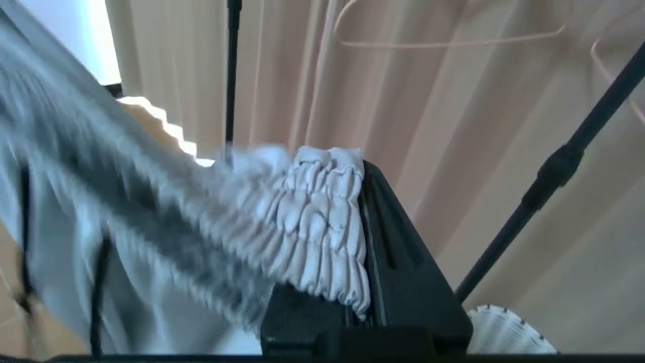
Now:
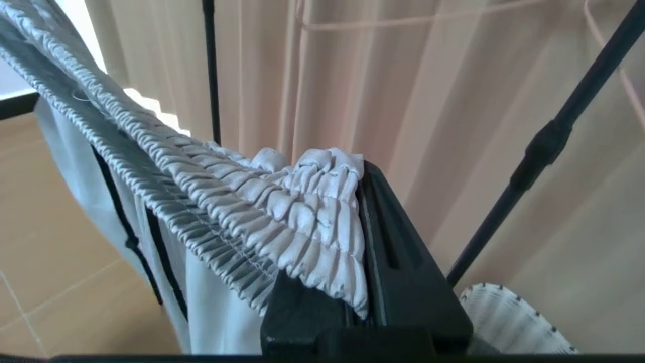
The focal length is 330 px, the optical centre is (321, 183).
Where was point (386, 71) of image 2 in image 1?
[400, 91]
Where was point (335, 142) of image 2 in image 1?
hidden
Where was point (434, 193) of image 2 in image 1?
[441, 212]
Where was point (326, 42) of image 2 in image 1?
[343, 59]
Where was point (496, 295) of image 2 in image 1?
[500, 318]
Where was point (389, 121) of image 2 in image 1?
[400, 140]
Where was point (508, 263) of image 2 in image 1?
[511, 286]
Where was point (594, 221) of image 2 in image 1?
[598, 247]
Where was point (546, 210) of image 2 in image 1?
[551, 234]
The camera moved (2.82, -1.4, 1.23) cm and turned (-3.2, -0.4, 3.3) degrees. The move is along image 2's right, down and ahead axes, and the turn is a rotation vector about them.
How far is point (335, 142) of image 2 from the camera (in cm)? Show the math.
In image 1: hidden, so can't triangulate
Depth by eye: about 92.2 cm
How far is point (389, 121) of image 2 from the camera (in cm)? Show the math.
In image 1: (400, 140)
Lens distortion: small
Corrected for the turn = (400, 140) rotated by (3.2, 0.4, -3.3) degrees = (400, 116)
Parallax in x = 400 - 389 = 11 px
Pixels from centre = 400 - 321 = 79 px
Depth = (focal length * move right - pixels from centre * move ahead) / parallax = (330 * 2.82 - 79 * 1.23) / 11 = (930.6 - 97.17) / 11 = 833.43 / 11 = 75.8 cm
